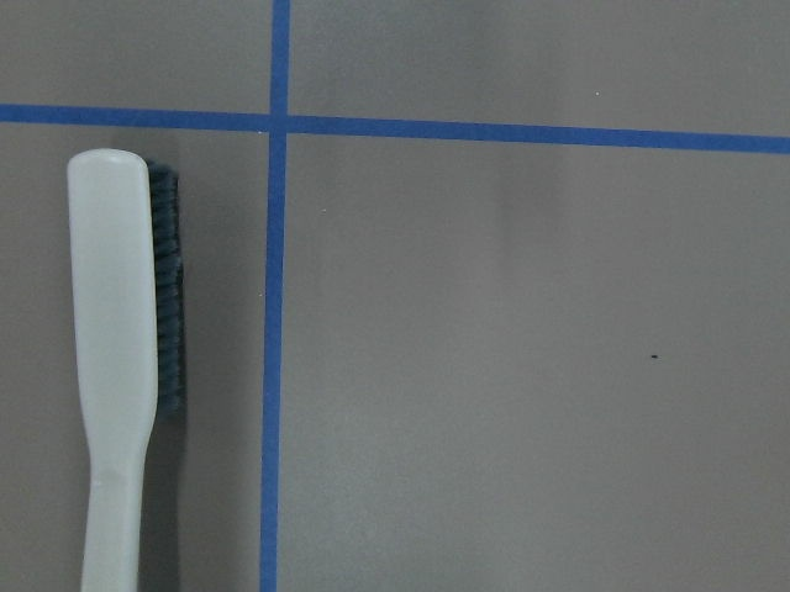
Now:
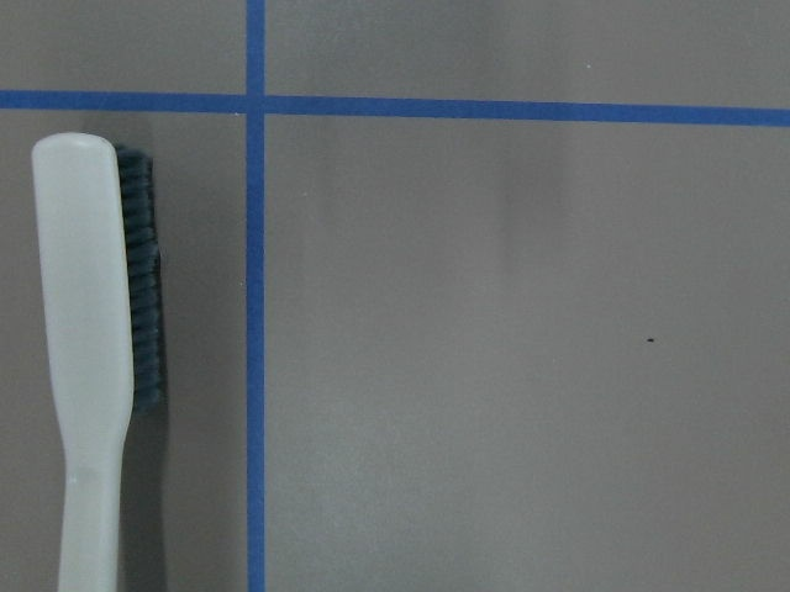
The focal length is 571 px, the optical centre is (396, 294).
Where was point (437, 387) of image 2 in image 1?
[447, 398]
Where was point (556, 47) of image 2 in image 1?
[565, 74]
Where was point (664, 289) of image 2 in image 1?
[667, 306]
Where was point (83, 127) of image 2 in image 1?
[113, 142]
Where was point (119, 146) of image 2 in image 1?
[149, 161]
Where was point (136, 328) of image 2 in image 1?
[160, 336]
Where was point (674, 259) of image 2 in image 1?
[676, 278]
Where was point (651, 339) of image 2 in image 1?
[654, 355]
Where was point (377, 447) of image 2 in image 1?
[388, 455]
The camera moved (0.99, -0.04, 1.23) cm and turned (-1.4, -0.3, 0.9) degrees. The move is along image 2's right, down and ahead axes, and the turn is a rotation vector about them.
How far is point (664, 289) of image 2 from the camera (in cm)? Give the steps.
In image 1: (667, 306)
Lens distortion: small
Corrected for the turn = (667, 306) rotated by (1.4, 0.3, -0.9) degrees = (671, 288)
Shift in x = 671 - 664 = 7 px, too small to triangulate
Estimated depth: about 33.7 cm
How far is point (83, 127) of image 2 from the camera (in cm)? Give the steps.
In image 1: (113, 142)
Lens distortion: small
Corrected for the turn = (113, 142) rotated by (1.4, 0.3, -0.9) degrees = (112, 132)
Shift in x = 112 - 83 = 29 px
Pixels from centre = 112 - 396 = -284 px
Depth = (focal length * move right - pixels from centre * move ahead) / shift = (571 * 0.99 - (-284) * 1.23) / 29 = (565.29 - (-349.32)) / 29 = 914.61 / 29 = 31.5 cm
